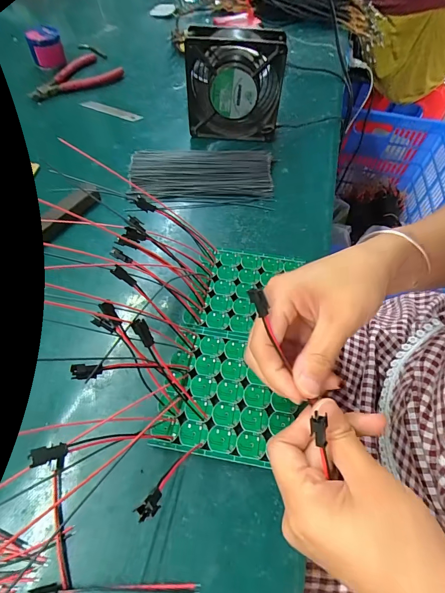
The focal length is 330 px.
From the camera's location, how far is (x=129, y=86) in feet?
1.74

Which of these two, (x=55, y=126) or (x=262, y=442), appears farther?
(x=55, y=126)

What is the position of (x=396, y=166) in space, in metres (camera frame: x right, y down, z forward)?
(0.647, -0.481, 1.236)

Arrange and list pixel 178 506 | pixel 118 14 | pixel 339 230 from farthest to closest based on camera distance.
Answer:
pixel 339 230
pixel 118 14
pixel 178 506

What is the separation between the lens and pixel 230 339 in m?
0.30

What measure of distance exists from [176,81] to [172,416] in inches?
21.03

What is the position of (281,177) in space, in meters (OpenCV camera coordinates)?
(0.077, -0.154, 0.433)

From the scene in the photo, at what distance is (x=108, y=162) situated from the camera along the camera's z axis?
435 millimetres

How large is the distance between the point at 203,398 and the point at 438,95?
4.736ft

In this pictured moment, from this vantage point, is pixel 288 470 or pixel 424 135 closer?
pixel 288 470

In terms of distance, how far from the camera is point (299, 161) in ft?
1.52

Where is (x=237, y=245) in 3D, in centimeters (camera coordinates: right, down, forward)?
(1.7, -5.7, 36.8)

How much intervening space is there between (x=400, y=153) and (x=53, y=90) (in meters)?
1.15

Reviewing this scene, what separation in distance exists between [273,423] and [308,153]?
0.38m

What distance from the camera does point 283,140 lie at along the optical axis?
18.73 inches

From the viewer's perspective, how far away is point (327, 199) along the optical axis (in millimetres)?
416

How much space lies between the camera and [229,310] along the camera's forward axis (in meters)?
0.31

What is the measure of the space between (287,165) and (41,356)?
37.4cm

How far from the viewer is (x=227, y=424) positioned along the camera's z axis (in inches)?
10.12

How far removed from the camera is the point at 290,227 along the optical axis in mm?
387

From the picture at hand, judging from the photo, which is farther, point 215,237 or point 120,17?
point 120,17

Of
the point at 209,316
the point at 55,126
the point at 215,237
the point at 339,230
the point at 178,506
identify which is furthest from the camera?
the point at 339,230

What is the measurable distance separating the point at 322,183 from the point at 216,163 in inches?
5.53
